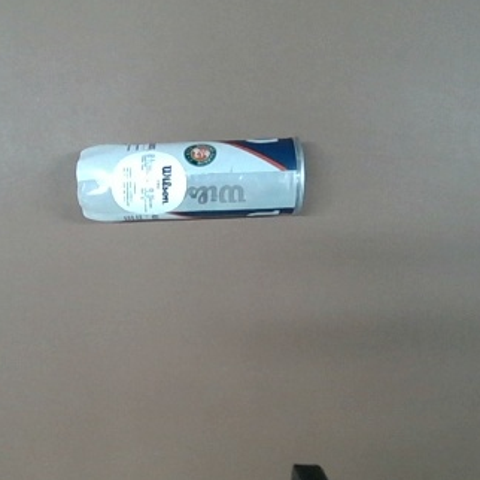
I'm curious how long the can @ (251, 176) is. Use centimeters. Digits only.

20.9

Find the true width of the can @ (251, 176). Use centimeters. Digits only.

7.1

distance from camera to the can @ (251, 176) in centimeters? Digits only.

53.0

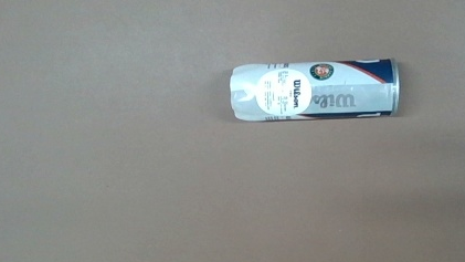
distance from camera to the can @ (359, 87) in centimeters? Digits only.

53.0

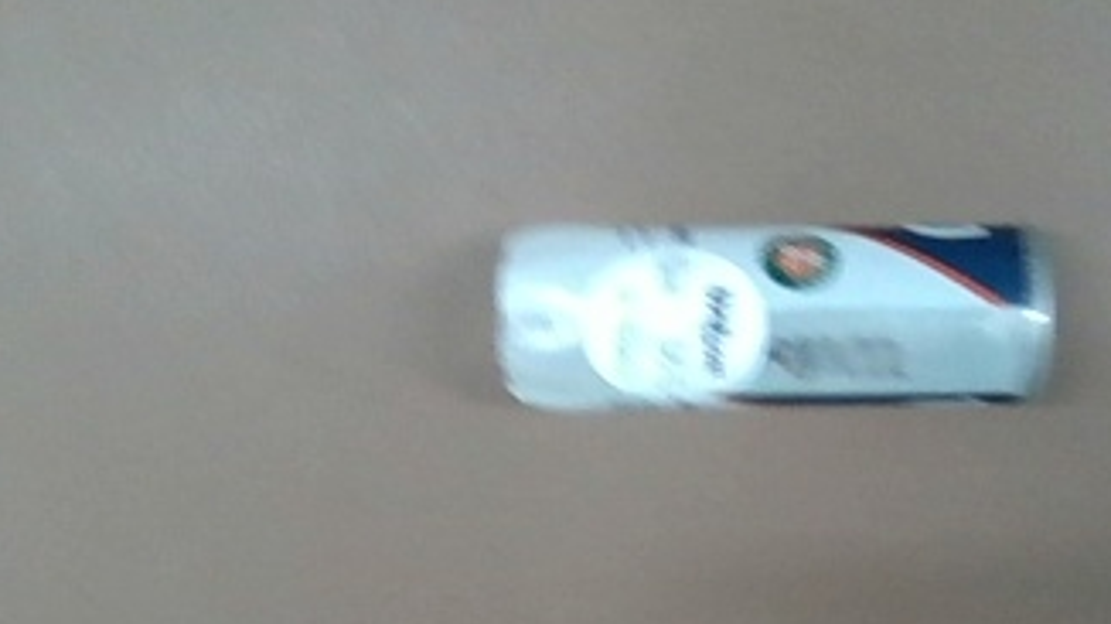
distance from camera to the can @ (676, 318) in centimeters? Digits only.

51.3

